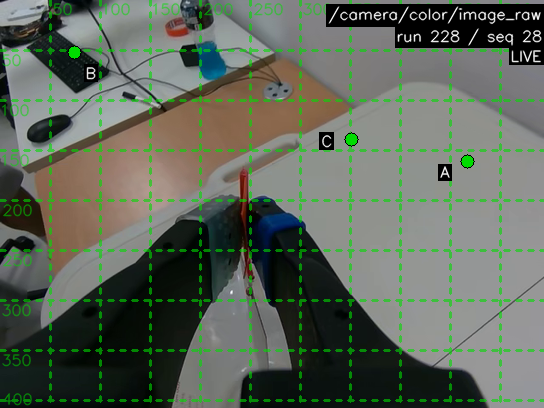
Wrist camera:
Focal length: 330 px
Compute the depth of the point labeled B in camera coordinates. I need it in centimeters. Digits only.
102.6
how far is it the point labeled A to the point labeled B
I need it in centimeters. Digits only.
115.0
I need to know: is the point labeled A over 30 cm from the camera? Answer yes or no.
yes
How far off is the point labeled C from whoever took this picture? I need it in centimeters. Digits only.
41.7
